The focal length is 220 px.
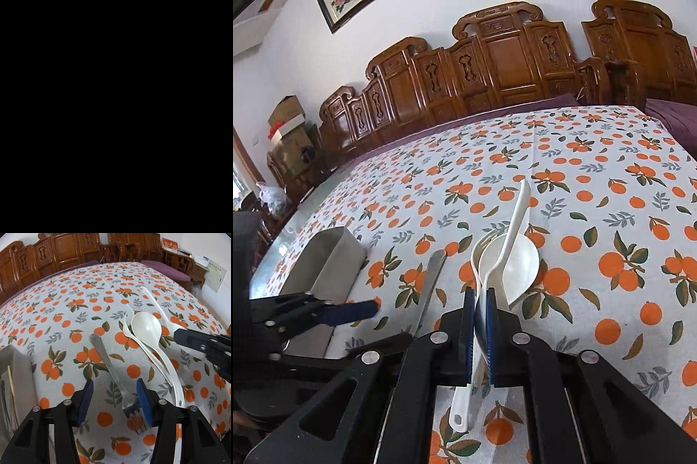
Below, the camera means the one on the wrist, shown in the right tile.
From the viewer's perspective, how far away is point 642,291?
0.438 ft

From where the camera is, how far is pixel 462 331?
0.274ft

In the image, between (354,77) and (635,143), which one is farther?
(354,77)

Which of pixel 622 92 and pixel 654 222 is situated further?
pixel 622 92

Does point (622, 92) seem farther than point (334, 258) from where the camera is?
Yes

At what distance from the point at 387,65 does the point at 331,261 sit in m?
1.504

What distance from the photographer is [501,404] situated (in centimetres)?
12.1

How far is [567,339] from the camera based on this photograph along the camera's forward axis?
13.8 cm

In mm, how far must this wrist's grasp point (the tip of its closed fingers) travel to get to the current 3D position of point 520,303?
64

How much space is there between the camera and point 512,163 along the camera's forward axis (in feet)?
1.133

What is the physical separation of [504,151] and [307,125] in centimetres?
227.9

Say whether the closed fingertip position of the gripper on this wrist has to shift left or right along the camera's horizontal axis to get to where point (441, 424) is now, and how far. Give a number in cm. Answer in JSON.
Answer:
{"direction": "left", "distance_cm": 3.1}

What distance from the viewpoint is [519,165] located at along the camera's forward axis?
33.3cm

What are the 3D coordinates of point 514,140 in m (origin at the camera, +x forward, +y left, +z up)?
(0.414, -0.097, 0.187)

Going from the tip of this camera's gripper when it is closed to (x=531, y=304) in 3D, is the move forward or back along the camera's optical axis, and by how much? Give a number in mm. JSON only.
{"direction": "forward", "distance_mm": 44}

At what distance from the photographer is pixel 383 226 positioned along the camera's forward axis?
0.355 m

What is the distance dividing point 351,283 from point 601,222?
0.323m

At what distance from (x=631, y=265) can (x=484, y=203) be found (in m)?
0.197

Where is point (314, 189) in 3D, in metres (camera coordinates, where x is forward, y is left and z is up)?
(1.473, 1.242, 0.359)

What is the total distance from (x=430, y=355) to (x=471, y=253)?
15.2 cm

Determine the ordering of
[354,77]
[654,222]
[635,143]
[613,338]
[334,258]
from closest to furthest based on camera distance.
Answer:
[613,338], [654,222], [334,258], [635,143], [354,77]

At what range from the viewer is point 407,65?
1.089 metres

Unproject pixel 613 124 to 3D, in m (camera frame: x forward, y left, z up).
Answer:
(0.343, -0.306, 0.230)

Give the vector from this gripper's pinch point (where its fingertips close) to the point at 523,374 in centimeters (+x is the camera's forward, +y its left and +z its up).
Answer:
(-6.4, -1.0, -0.8)

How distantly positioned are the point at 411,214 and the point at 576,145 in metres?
0.302

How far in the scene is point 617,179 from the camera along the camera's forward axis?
23.3 centimetres

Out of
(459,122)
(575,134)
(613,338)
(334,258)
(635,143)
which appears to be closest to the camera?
(613,338)
